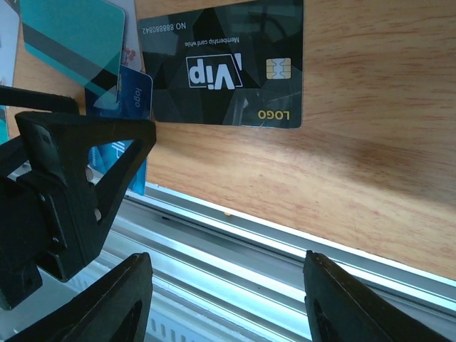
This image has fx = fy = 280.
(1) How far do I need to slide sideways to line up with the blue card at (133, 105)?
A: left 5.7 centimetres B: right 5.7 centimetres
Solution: A
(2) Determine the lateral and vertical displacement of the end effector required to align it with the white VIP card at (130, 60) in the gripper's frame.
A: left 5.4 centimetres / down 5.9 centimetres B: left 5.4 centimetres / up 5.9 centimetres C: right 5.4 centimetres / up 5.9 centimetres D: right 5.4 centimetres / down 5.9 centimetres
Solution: B
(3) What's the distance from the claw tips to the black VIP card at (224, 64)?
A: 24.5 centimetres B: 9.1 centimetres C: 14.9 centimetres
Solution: B
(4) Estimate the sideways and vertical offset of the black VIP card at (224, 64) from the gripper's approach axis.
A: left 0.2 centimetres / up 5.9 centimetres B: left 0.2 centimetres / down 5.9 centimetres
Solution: A
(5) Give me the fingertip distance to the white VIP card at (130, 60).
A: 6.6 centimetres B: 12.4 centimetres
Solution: B
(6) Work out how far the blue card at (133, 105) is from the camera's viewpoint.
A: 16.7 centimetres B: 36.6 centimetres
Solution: A
